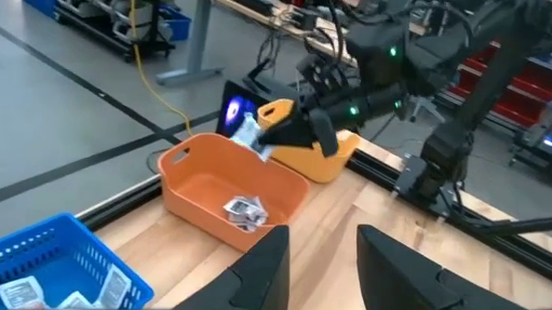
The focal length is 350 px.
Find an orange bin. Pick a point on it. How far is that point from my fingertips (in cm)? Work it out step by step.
Where the fingertips would meet: at (325, 243), depth ≈ 11.0 cm
Orange bin: at (212, 170), depth ≈ 60.0 cm
Forward = object depth − fingertip depth = 60.0 − 11.0 = 49.0 cm
Right of the fingertips ≈ -14.9 cm
Down from the fingertips ≈ -4.0 cm
Distance = √(forward² + right² + down²) = √(49.0² + (-14.9)² + (-4.0)²) = 51.4 cm
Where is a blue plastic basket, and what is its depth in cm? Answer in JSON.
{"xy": [54, 251], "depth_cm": 39.4}
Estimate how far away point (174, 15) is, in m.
3.148
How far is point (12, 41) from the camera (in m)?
2.458
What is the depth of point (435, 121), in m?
3.857
